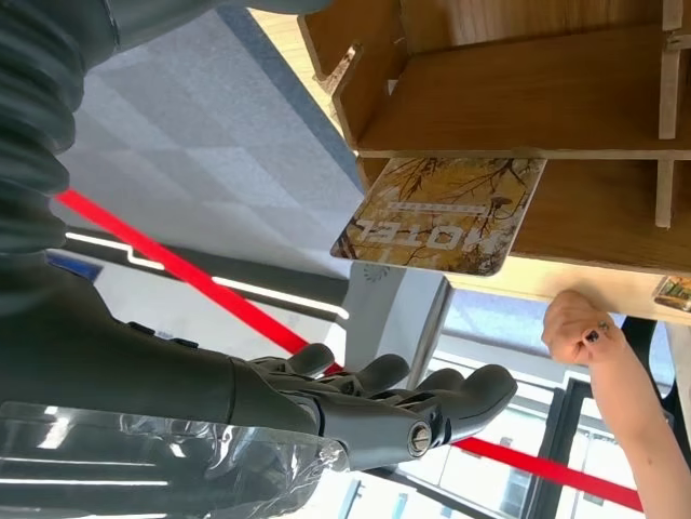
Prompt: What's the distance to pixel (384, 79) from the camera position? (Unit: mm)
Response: Close to 174mm.

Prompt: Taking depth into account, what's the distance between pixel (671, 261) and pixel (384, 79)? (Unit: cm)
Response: 11.4cm or so.

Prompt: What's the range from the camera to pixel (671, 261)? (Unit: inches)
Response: 4.7in or so.

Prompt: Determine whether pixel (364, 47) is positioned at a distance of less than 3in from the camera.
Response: No.

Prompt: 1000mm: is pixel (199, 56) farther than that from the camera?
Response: Yes.

